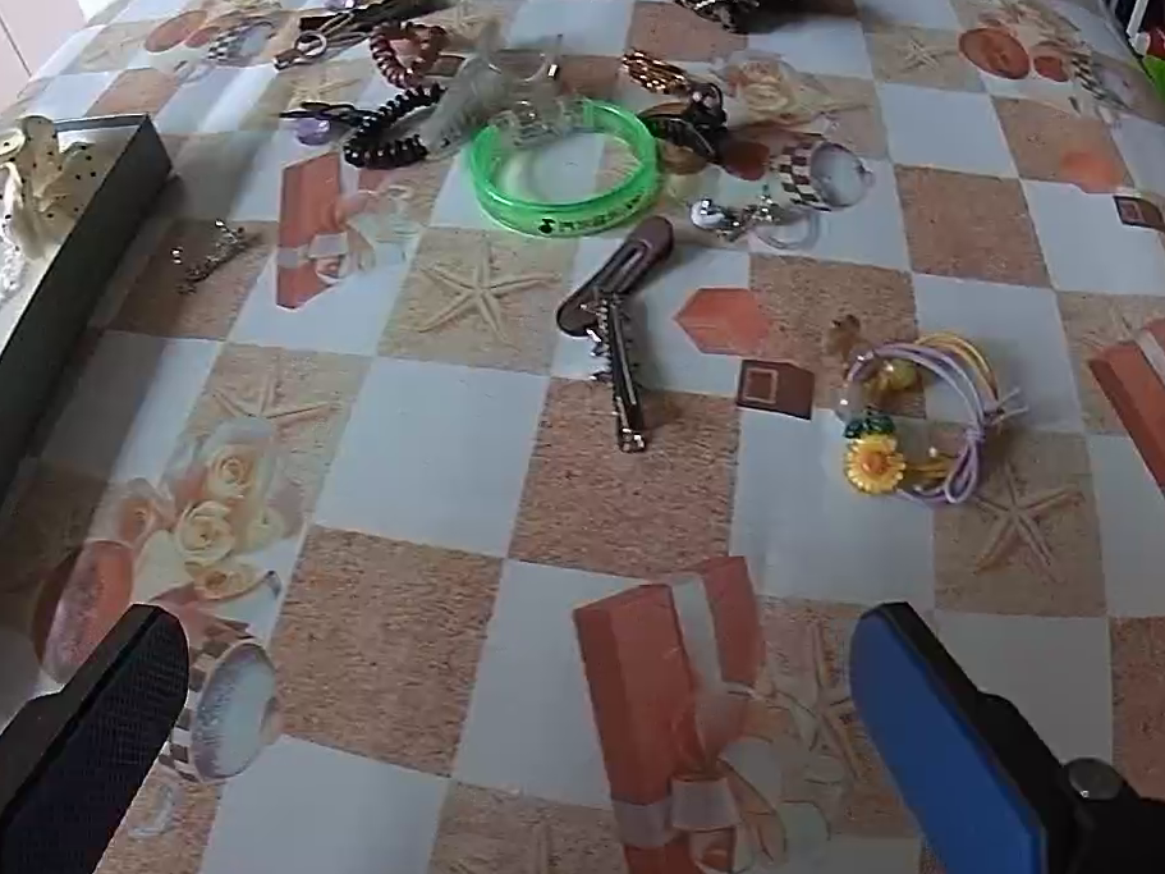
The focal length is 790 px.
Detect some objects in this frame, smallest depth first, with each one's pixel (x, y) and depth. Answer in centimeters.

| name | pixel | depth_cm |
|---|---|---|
| green bracelet | [627, 201] | 29.1 |
| black hair clip | [701, 129] | 30.6 |
| black beaded bracelet | [370, 146] | 34.2 |

